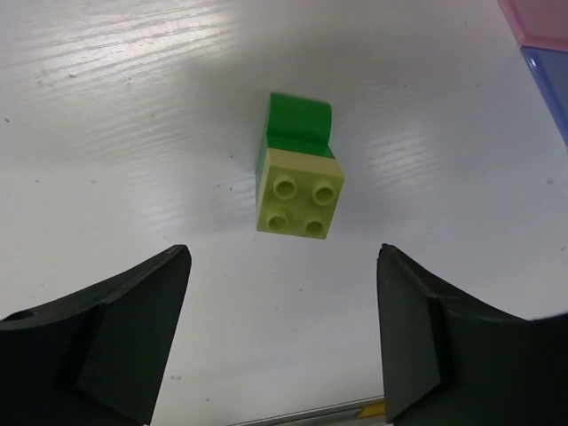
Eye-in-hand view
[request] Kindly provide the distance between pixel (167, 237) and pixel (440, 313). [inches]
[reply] 6.8
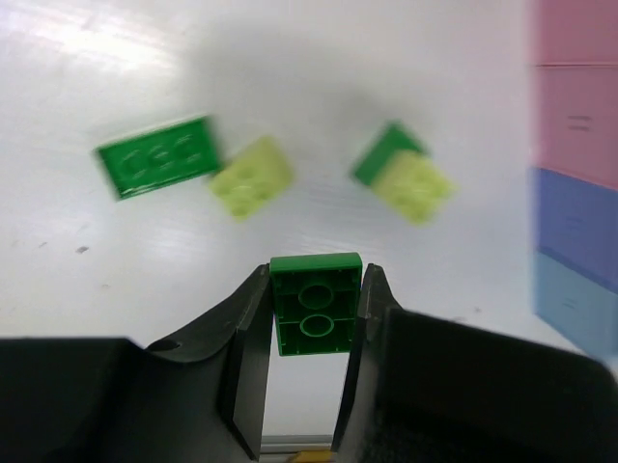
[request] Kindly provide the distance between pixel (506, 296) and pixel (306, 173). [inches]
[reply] 8.6
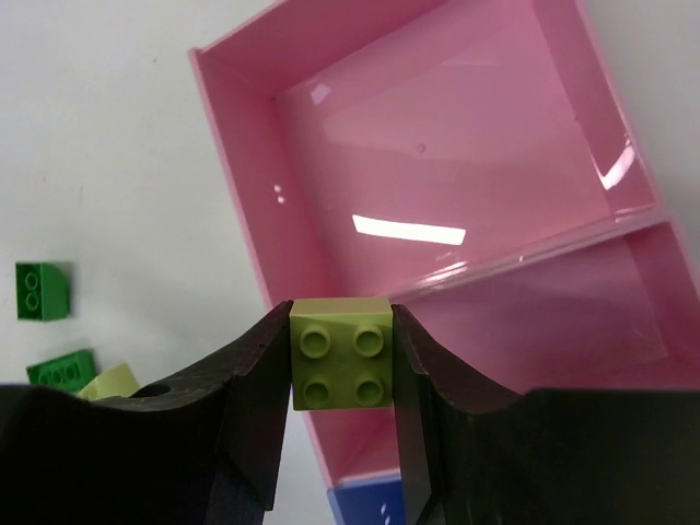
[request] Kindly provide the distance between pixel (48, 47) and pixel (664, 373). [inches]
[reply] 18.9
